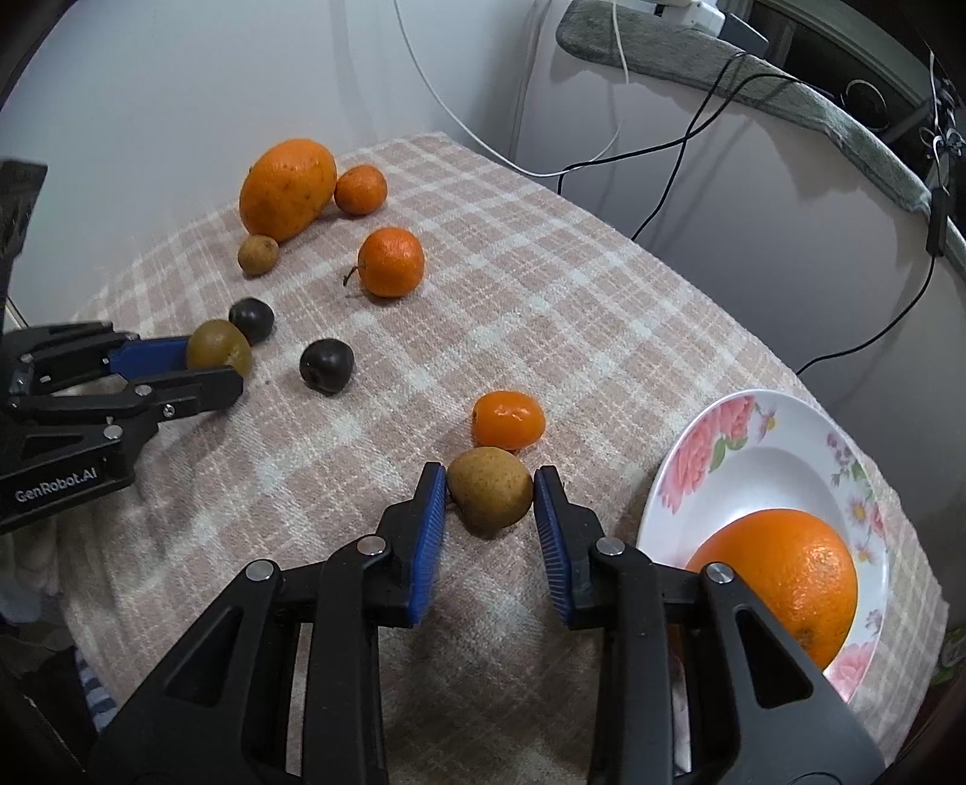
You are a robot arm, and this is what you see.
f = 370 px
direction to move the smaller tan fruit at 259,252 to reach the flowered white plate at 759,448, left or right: right
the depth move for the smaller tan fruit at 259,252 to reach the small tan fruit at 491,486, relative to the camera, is closer
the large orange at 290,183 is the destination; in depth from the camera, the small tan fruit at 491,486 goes farther
